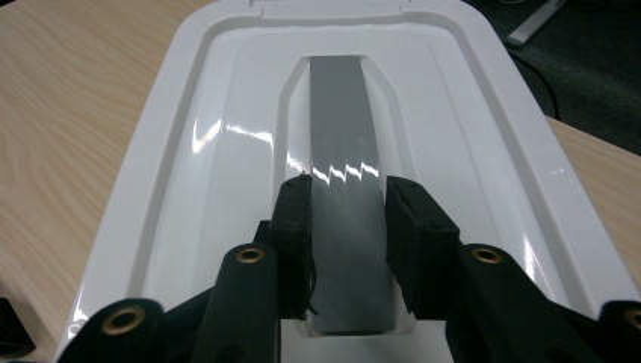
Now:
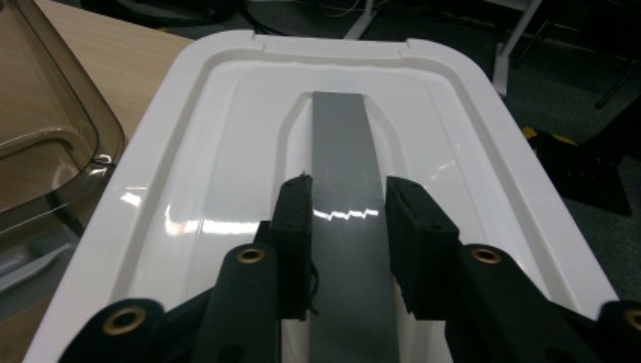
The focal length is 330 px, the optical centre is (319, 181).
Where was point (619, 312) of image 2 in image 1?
on the gripper
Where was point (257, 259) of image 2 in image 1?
on the gripper
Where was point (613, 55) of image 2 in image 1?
out of view
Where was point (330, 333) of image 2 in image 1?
moved
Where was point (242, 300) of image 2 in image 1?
on the gripper
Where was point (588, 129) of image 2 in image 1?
out of view
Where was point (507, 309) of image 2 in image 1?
on the gripper
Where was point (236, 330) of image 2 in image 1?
on the gripper
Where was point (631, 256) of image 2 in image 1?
out of view
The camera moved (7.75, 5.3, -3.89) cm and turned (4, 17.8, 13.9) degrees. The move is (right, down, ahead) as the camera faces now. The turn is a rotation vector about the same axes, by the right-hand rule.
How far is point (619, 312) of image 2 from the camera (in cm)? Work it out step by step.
In image 1: it moves with the camera, so can't triangulate
Estimated depth ≈ 5.9 cm
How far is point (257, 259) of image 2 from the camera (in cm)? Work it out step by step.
In image 1: it moves with the camera, so can't triangulate
Estimated depth ≈ 7.0 cm
